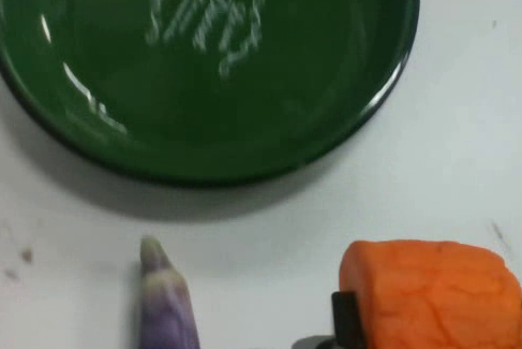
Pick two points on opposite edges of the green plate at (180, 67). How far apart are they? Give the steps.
Actual size ≈ 19.7 cm
Opposite edges: (0, 68), (401, 68)
Size in pixels = 401 - 0 = 401 px
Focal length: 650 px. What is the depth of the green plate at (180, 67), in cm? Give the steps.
Distance from the camera = focal length × actual size / size in pixels = 650 × 19.7 / 401 = 31.9 cm
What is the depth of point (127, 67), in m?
0.35
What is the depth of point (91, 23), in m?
0.35
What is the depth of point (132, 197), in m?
0.34
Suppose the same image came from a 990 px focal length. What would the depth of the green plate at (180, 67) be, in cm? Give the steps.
Distance from the camera = focal length × actual size / size in pixels = 990 × 19.7 / 401 = 48.6 cm
